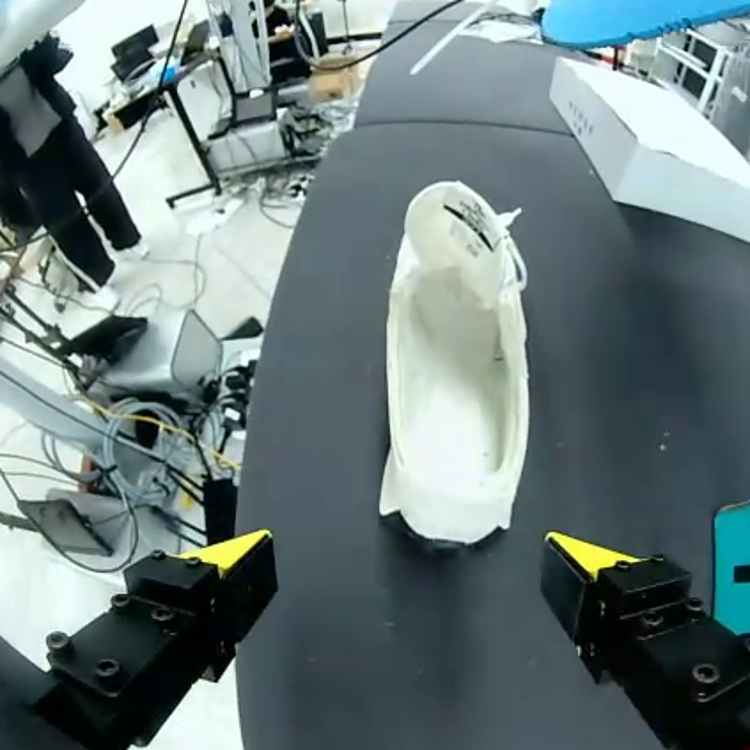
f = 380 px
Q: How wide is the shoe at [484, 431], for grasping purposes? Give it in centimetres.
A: It's about 7.6 cm across.
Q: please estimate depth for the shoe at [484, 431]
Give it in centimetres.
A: Approximately 25.4 cm.
